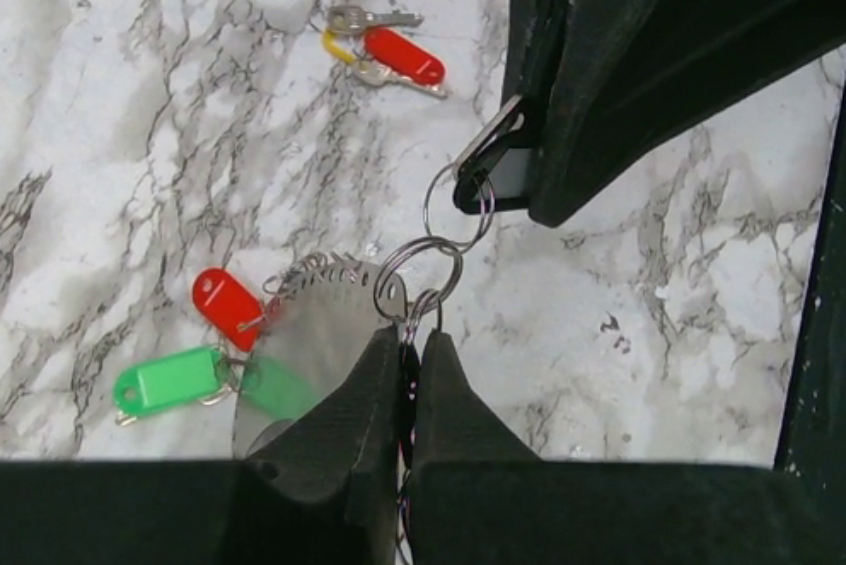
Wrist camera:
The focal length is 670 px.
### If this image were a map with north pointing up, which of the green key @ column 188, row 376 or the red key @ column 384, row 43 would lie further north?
The red key

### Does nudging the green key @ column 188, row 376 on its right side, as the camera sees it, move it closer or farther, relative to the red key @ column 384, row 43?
Farther

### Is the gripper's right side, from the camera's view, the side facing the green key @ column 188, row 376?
No

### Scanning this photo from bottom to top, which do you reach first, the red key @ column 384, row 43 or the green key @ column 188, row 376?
The green key

